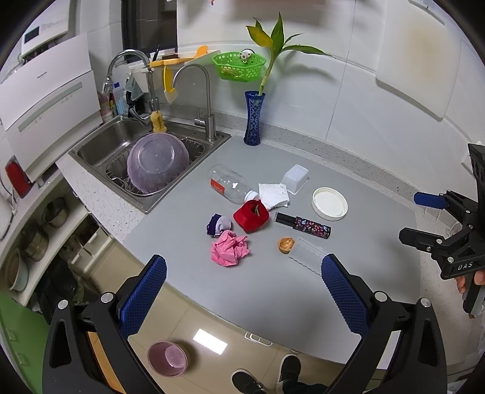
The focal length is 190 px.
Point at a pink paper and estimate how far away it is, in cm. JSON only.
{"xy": [229, 248], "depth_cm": 31.5}
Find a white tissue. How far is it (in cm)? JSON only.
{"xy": [273, 196], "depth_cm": 42.0}
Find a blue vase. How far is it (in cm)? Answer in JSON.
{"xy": [253, 100], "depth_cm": 46.6}
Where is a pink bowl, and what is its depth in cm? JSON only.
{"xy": [169, 357], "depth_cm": 72.4}
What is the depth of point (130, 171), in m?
0.484
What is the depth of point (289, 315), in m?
0.276
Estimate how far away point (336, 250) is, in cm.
35.9
